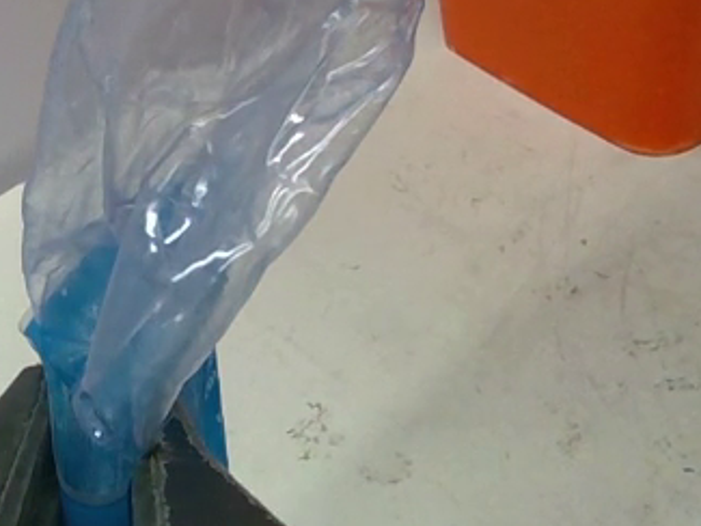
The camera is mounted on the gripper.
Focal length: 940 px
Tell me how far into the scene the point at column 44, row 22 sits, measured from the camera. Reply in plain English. Roughly 679 millimetres from the viewpoint.
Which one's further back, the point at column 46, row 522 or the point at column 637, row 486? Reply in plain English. That's the point at column 637, row 486.
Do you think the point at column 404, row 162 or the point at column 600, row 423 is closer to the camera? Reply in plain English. The nearer one is the point at column 600, row 423.
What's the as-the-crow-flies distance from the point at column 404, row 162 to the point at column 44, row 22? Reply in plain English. Somewhere around 287 millimetres.
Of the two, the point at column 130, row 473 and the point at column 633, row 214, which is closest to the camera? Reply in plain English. That's the point at column 130, row 473.
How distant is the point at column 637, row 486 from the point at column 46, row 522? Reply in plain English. That's roughly 417 millimetres.
